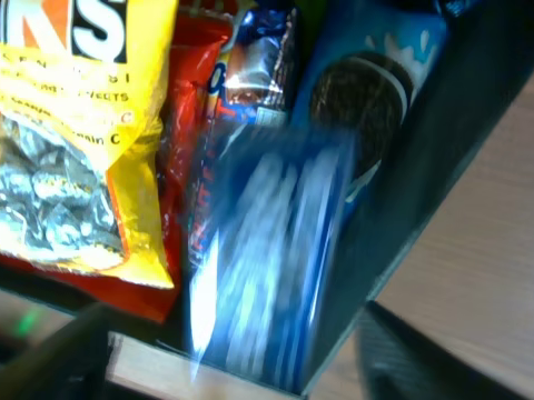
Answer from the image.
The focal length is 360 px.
(1) Identify whether the box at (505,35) is left or right of the gripper in the image.
Solution: right
(2) Identify whether the Oreo pack at (382,40) is left or right of the gripper in the image.
Solution: right
(3) What forward advance puts the fingertips level with the Oreo pack at (382,40)? Roughly is fine. Spell it out.
Solution: five centimetres
